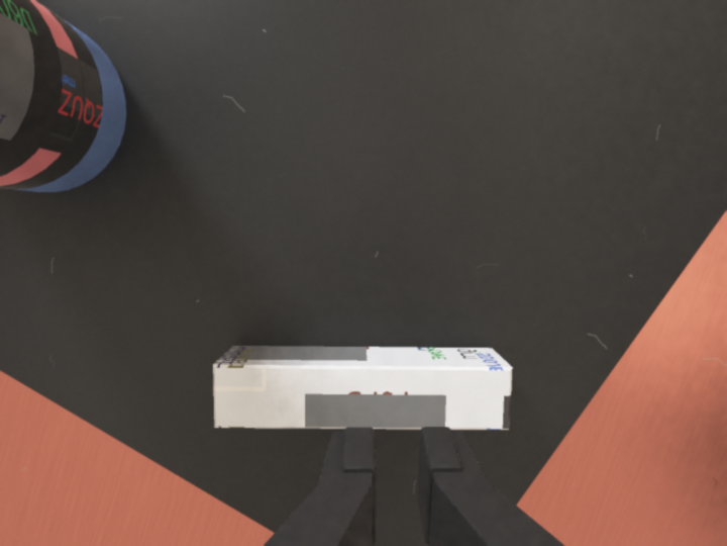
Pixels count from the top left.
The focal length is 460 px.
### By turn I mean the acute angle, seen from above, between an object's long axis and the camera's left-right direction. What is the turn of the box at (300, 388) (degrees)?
1

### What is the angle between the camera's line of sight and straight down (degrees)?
6

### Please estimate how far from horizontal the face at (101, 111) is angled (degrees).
89

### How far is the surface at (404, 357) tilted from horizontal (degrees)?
90

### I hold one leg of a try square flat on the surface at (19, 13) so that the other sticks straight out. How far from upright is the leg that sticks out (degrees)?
90

